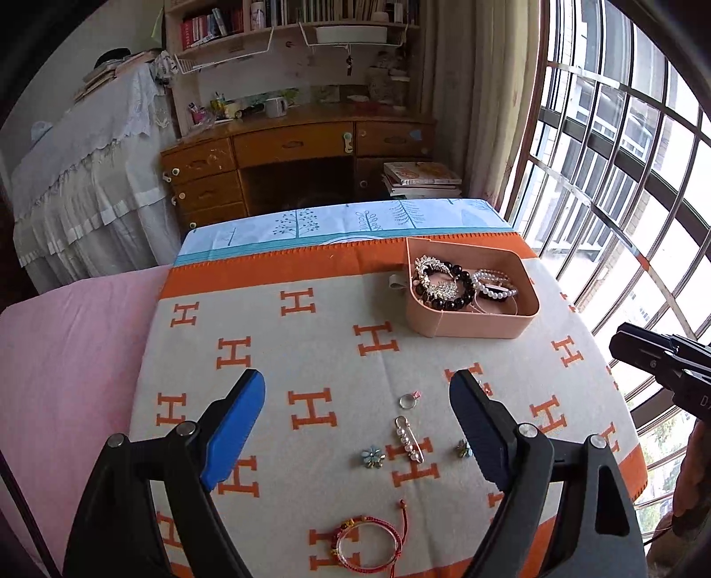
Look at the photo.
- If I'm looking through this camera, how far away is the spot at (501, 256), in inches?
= 14.5
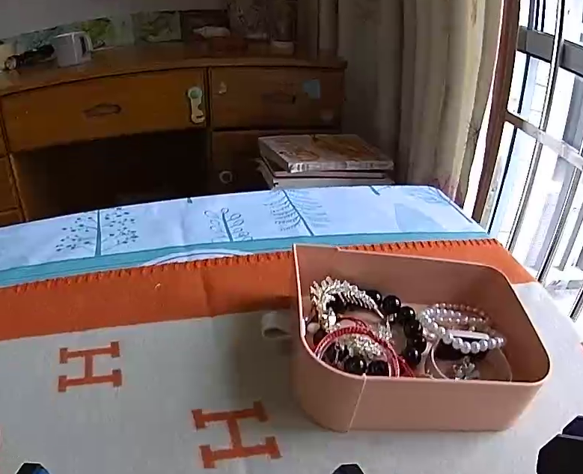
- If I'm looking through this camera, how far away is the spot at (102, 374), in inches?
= 11.1
